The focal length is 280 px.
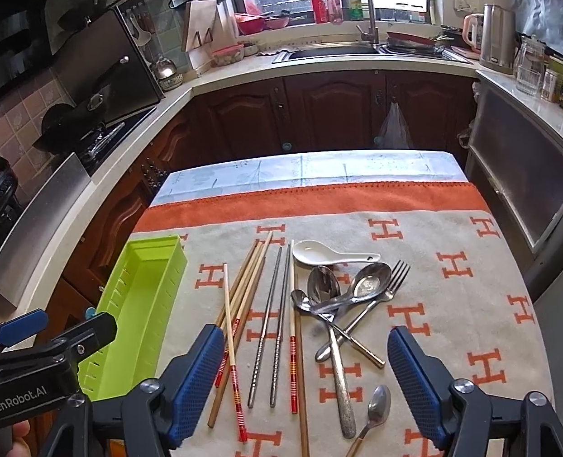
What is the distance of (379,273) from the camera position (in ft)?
1.08

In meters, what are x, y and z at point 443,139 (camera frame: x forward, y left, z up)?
(0.964, -0.651, 0.387)

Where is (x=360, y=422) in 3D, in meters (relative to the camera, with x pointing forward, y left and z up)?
(0.220, -0.076, -0.194)

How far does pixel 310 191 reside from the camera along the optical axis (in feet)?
1.59

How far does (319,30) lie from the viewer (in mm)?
1155

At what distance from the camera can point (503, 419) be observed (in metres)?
0.05

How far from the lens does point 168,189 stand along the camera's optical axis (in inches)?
23.92

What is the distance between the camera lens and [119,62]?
555mm

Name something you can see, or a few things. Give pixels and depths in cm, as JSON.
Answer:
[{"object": "sink", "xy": [365, 49], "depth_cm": 101.5}, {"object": "small table", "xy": [306, 168], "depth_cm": 54.4}, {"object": "empty lime-green tray", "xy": [148, 245], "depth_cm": 42.6}, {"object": "white ceramic spoon", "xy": [324, 255], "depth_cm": 37.3}, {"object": "grey appliance", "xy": [528, 186], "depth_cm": 55.1}, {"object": "fork", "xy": [389, 292], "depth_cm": 31.7}]

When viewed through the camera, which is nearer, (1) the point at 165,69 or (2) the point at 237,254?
(2) the point at 237,254

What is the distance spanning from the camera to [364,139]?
103.6 centimetres

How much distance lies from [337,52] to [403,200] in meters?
0.89

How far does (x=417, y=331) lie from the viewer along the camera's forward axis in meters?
0.28

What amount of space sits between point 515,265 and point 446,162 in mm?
274

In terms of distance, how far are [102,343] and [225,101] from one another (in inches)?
40.26

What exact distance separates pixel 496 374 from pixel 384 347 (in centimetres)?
14.4

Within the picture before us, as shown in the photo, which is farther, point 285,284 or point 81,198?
point 81,198

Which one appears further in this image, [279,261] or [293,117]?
[293,117]
